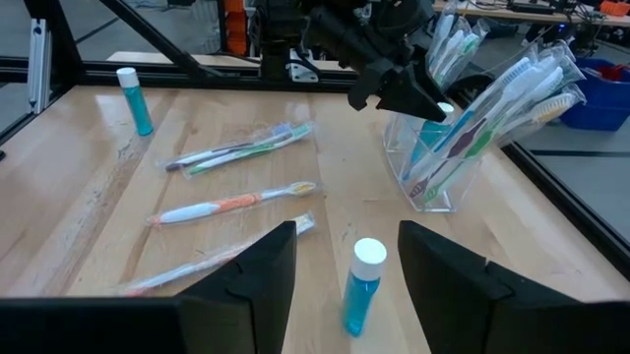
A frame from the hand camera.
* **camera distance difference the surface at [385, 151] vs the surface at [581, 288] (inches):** 6.5
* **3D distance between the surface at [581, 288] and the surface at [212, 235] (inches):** 14.7
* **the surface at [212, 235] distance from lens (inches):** 12.9
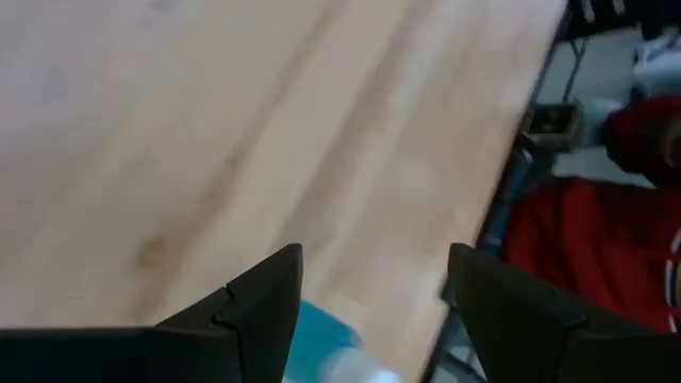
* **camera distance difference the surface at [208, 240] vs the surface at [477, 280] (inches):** 3.3
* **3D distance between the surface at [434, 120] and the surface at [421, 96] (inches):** 1.0
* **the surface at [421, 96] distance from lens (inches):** 10.7
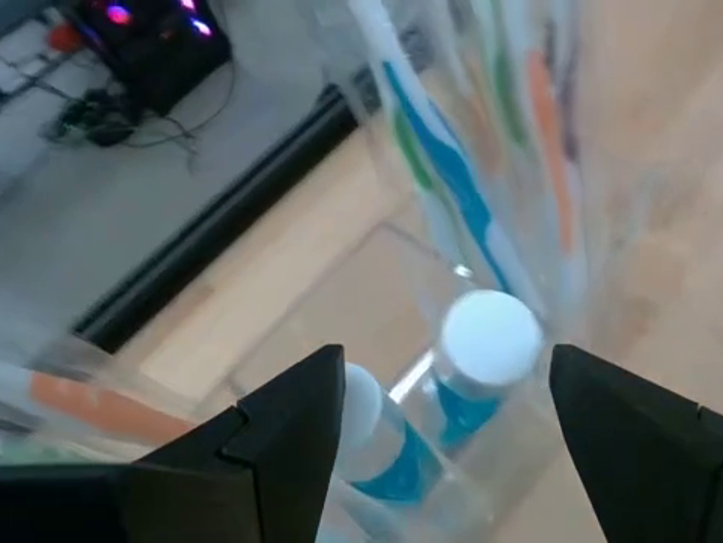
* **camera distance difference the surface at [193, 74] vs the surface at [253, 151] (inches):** 15.3
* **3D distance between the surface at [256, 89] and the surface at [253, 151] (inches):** 15.3
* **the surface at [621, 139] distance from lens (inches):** 9.4
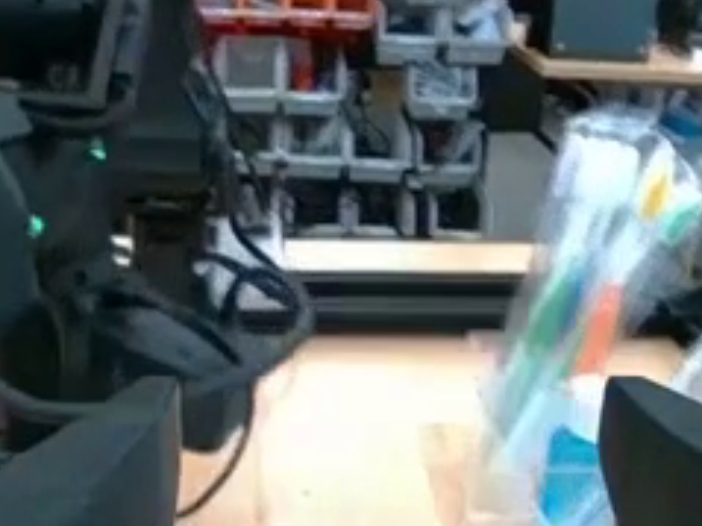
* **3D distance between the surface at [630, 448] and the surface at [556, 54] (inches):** 86.0
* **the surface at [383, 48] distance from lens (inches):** 84.9
